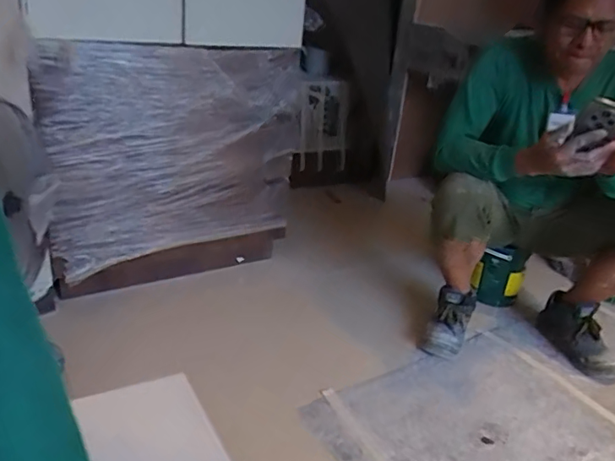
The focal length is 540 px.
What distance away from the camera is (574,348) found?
1382mm

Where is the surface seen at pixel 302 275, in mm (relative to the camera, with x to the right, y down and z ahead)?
(-19, 160, 1894)

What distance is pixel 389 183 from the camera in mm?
2573

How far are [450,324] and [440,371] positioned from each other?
0.135m

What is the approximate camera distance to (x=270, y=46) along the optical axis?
1.487 metres

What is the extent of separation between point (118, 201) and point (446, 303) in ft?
3.025

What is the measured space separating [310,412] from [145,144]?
2.627 feet

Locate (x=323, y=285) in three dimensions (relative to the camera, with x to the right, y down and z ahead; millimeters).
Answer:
(55, 194, 1880)

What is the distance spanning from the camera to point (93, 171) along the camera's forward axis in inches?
55.04

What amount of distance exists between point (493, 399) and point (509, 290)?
16.79 inches

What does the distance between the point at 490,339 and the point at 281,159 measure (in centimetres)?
81.1

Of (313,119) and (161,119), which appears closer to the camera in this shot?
(161,119)

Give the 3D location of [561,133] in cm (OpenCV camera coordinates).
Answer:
(48.1, -18.3, 101.6)

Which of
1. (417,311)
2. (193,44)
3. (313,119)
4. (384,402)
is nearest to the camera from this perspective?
(384,402)

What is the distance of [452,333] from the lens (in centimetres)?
139.6

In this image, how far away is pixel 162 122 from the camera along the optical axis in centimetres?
142.1

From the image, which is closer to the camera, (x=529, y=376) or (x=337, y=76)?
(x=529, y=376)

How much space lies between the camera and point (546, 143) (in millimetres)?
1070

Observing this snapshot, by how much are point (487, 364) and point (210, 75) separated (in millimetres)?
1038

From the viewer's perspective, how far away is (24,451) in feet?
0.829

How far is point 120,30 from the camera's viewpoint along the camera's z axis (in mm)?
1508

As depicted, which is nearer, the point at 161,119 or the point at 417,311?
the point at 161,119

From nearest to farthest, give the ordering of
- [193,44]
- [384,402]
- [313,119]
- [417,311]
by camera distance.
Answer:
1. [384,402]
2. [193,44]
3. [417,311]
4. [313,119]
